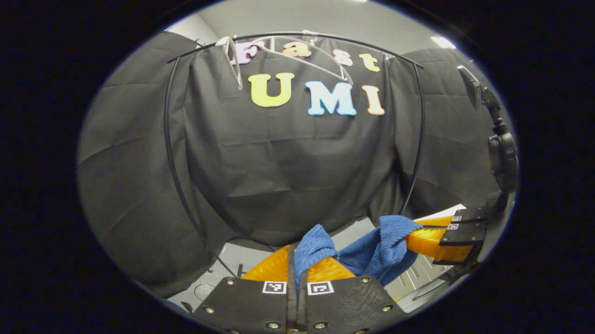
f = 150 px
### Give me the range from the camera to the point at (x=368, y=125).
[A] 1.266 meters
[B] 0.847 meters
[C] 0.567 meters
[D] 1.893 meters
B

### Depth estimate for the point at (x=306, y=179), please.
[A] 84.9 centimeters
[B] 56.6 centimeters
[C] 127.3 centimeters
A

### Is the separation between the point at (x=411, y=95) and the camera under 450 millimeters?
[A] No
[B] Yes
A

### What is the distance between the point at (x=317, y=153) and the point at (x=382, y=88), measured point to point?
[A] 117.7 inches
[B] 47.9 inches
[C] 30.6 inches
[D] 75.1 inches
C

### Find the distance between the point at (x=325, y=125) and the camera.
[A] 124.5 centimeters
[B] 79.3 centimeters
B

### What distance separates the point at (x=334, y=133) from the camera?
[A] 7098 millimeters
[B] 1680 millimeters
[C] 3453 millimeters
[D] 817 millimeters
D

